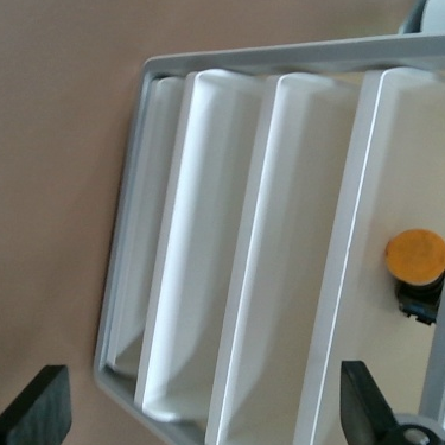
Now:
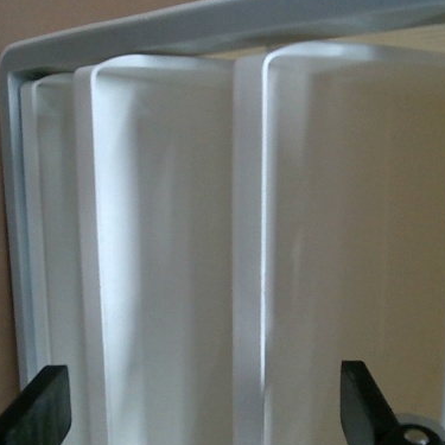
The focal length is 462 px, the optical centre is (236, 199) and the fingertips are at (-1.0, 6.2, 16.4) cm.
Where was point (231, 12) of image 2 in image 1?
[270, 54]
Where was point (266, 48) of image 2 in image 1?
[282, 73]
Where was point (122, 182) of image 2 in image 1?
[199, 138]
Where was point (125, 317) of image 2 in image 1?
[184, 229]
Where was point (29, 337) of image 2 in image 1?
[120, 248]
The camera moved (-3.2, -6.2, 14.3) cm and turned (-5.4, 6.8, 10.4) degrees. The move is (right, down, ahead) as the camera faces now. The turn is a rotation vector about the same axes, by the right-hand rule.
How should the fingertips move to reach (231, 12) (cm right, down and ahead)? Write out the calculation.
In image 1: (270, 54)
Lens distortion: small
Corrected for the turn = (270, 54) rotated by (5.4, -6.8, -10.4) degrees = (184, 6)
Parallax in x = 184 - 231 = -47 px
Pixels from centre = 184 - 236 = -52 px
Depth = (focal length · move right - pixels from centre · move ahead) / parallax = (462 · (-3.2) - (-52) · 14.3) / (-47) = (-1478.4 - (-743.6)) / (-47) = -734.8 / (-47) = 15.6 cm
Right of the camera = (x - centre x) · depth / focal length = (231 - 236) · 15.6 / 462 = -0.2 cm
Down from the camera = (y - centre y) · depth / focal length = (12 - 199) · 15.6 / 462 = -6.3 cm
Offset = (right, down, depth) - fingertips = (-0.2, -6.3, 15.6) - (-1.0, 6.2, 16.4) = (0.8, -12.5, -0.8) cm
Is that point where the fingertips would close? no
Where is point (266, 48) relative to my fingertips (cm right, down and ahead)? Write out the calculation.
In image 1: (282, 73)
Lens distortion: small
Corrected for the turn = (282, 73) rotated by (5.4, -6.8, -10.4) degrees = (200, 24)
Parallax in x = 200 - 266 = -66 px
Pixels from centre = 200 - 236 = -36 px
Depth = (focal length · move right - pixels from centre · move ahead) / parallax = (462 · (-3.2) - (-36) · 14.3) / (-66) = (-1478.4 - (-514.8)) / (-66) = -963.6 / (-66) = 14.6 cm
Right of the camera = (x - centre x) · depth / focal length = (266 - 236) · 14.6 / 462 = 0.9 cm
Down from the camera = (y - centre y) · depth / focal length = (48 - 199) · 14.6 / 462 = -4.8 cm
Offset = (right, down, depth) - fingertips = (0.9, -4.8, 14.6) - (-1.0, 6.2, 16.4) = (1.9, -11.0, -1.8) cm
Is that point where the fingertips would close? no
